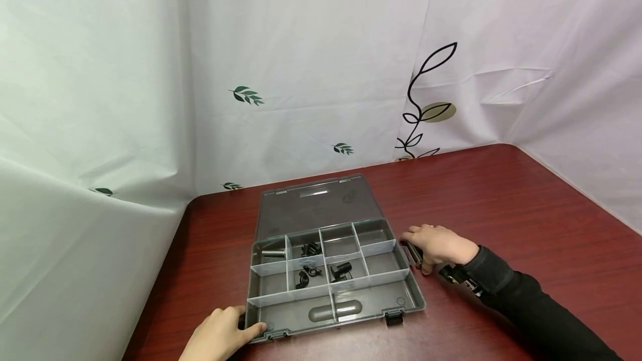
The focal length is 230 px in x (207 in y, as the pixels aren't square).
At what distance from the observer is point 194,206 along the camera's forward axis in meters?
0.685

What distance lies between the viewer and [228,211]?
66.6 cm

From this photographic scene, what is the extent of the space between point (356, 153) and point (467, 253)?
397 mm

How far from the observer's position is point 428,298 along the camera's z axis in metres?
0.418

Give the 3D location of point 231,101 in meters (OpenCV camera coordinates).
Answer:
(-0.202, -0.188, 0.491)

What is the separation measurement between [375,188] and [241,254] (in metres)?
0.398

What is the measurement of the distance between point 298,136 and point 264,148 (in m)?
0.096

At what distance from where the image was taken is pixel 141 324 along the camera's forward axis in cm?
44.7

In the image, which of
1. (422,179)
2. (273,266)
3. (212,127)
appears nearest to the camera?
(273,266)

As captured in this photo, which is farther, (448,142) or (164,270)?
(448,142)

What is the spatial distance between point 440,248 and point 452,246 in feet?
0.057

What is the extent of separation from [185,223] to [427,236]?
1.996ft

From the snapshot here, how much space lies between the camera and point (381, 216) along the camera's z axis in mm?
527

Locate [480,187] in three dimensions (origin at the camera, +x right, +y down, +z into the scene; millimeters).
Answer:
(405, 18, 604)

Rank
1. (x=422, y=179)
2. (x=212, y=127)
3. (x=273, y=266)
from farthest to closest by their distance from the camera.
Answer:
(x=422, y=179) > (x=212, y=127) > (x=273, y=266)

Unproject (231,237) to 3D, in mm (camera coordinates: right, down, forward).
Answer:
(-241, 160, 589)

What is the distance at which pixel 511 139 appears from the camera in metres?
0.683

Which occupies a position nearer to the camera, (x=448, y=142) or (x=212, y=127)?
(x=212, y=127)

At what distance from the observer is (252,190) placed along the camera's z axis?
72.0 cm

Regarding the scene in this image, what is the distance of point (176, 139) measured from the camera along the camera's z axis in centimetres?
47.3

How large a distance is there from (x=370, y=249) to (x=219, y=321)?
296mm

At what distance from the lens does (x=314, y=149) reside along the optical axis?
2.069 ft

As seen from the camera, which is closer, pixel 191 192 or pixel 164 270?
pixel 164 270
